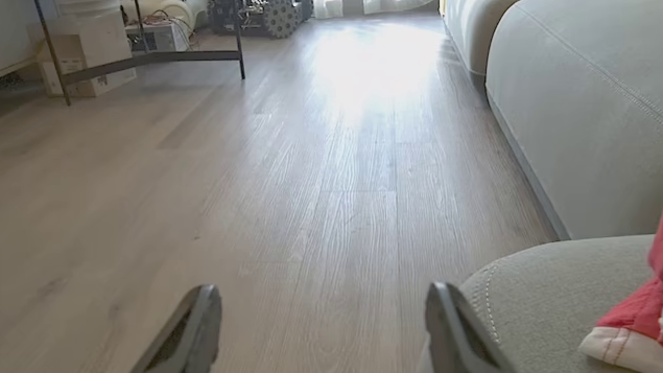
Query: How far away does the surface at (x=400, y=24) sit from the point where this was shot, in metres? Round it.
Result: 3.22 metres
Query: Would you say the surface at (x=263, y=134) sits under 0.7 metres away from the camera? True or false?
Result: false
